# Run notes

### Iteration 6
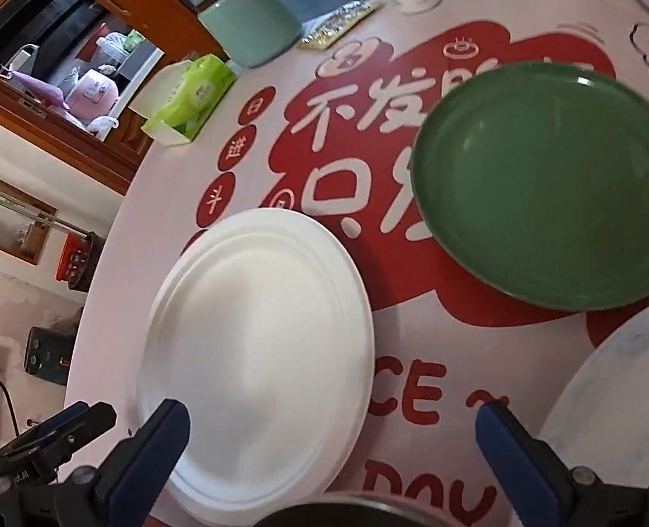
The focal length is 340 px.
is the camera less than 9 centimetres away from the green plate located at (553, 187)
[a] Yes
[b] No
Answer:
[b] No
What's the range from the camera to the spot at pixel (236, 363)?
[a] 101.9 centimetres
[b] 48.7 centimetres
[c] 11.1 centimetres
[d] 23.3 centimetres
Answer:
[d] 23.3 centimetres
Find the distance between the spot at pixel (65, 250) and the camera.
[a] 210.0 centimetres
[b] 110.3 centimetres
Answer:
[b] 110.3 centimetres

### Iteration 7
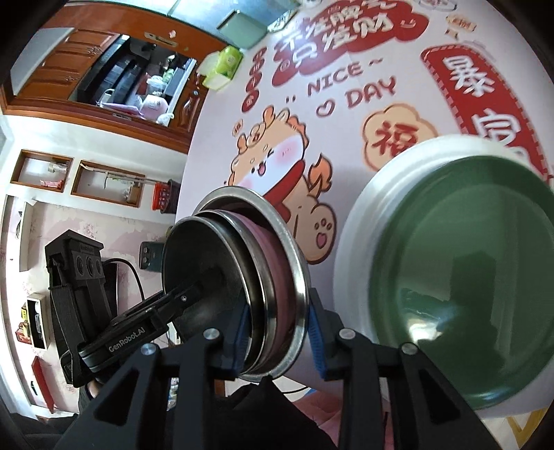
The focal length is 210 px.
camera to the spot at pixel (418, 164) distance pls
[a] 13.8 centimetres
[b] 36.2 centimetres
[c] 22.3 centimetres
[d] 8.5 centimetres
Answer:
[a] 13.8 centimetres
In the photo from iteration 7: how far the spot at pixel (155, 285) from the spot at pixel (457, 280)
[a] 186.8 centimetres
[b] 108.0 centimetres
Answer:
[a] 186.8 centimetres
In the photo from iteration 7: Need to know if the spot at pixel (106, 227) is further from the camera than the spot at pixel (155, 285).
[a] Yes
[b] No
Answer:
[b] No
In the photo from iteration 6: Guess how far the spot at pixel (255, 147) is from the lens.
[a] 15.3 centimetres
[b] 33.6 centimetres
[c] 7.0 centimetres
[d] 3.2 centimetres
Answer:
[b] 33.6 centimetres
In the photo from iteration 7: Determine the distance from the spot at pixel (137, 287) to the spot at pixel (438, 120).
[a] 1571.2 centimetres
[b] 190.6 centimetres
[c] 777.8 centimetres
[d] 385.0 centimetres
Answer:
[b] 190.6 centimetres
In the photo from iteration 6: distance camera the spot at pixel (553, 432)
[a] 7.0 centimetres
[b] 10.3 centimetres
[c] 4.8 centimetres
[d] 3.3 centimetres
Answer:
[b] 10.3 centimetres
